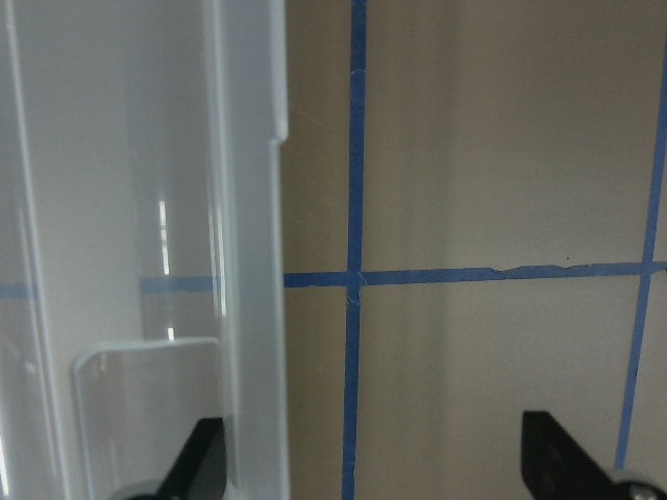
quick check: the spot at pixel x=538, y=82 or the spot at pixel x=646, y=409 closer to cam?
=> spot at pixel x=538, y=82
Distance from camera to the spot at pixel x=554, y=330 minus distance to the spot at pixel x=43, y=315: what is it, in cm? Digits only.
=> 7.7
Compute the norm of the vector from the spot at pixel x=323, y=48 to the spot at pixel x=99, y=471. Report lengths in cm. Digits only.
=> 31.3
Between the spot at pixel x=348, y=478 and the spot at pixel x=323, y=48, what's closest to the camera?
=> spot at pixel x=323, y=48
